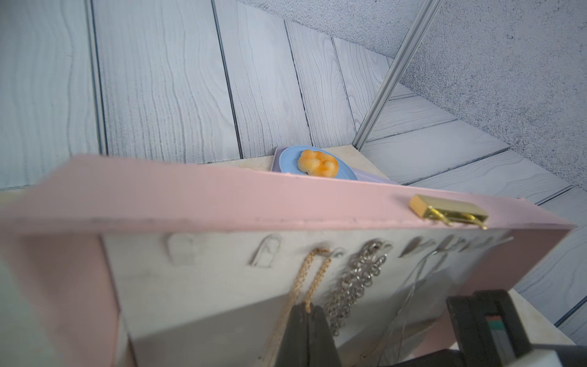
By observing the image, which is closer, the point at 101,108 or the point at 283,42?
the point at 101,108

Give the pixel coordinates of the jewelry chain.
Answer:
(318,279)

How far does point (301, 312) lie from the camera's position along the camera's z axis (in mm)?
85

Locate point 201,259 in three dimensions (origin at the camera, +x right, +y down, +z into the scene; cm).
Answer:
(-3.3, 2.1, 7.0)

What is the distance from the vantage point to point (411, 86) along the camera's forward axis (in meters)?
0.584

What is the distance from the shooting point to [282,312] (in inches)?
4.04

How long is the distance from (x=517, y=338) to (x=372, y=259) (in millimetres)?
68

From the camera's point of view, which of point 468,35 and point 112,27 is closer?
point 112,27

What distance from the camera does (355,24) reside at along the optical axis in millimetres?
437

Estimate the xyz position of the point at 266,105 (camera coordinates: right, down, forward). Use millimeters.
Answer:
(-67, -165, 409)

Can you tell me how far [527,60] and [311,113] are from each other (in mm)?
452

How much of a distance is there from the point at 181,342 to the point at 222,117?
1.141 ft

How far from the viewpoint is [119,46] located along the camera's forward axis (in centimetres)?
25.3

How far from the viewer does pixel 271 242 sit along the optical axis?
0.248 feet

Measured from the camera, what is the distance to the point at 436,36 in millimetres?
521

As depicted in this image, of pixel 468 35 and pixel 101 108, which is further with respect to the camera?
pixel 468 35

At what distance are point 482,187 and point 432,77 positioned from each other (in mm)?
296

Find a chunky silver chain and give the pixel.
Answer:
(358,279)

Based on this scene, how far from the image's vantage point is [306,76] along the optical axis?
0.433 meters
